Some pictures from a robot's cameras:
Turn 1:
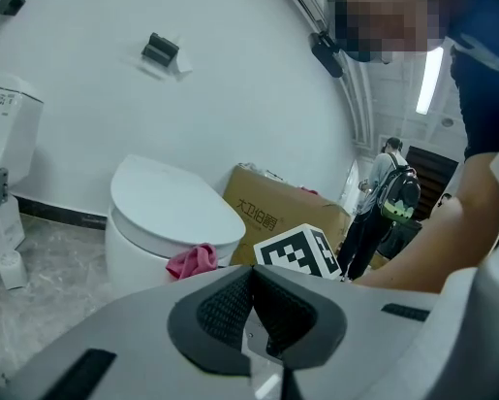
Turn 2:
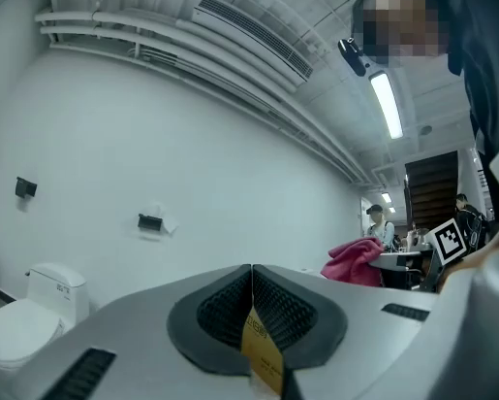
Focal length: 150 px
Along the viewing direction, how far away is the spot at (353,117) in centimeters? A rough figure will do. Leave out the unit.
158

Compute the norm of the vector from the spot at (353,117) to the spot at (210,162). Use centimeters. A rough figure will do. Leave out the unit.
198

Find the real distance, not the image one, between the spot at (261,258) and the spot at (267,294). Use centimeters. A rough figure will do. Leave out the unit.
146

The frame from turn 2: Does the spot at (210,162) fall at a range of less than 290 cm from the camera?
yes

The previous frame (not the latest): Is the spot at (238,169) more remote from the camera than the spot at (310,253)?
yes

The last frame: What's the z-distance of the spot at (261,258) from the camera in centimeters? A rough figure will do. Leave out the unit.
144

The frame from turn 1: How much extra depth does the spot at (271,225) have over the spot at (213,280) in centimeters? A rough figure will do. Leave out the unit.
71

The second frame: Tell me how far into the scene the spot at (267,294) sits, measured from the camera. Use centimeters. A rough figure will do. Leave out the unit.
9

